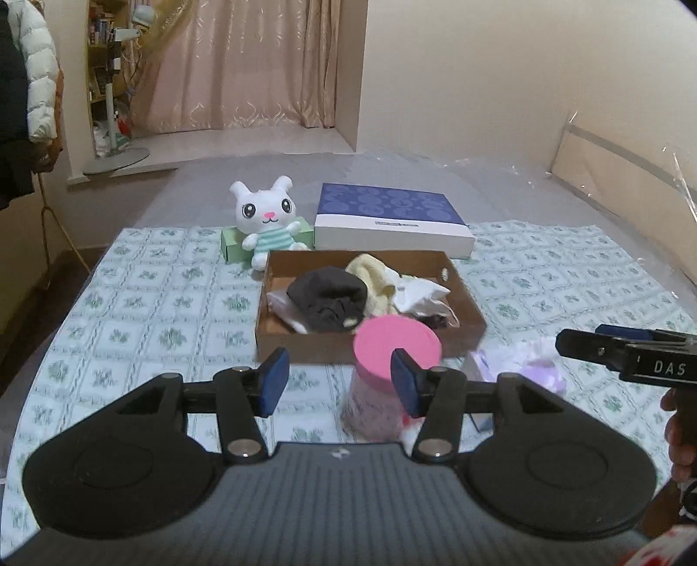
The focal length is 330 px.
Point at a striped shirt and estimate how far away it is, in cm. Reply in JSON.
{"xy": [277, 238], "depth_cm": 61.1}
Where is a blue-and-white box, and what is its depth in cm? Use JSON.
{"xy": [356, 217], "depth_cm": 72.3}
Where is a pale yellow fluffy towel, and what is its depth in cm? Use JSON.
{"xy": [378, 277], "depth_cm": 50.1}
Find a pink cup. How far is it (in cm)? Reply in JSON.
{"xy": [373, 411], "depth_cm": 33.5}
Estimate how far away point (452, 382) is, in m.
0.088
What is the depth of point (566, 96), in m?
1.338
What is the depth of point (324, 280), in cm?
49.3
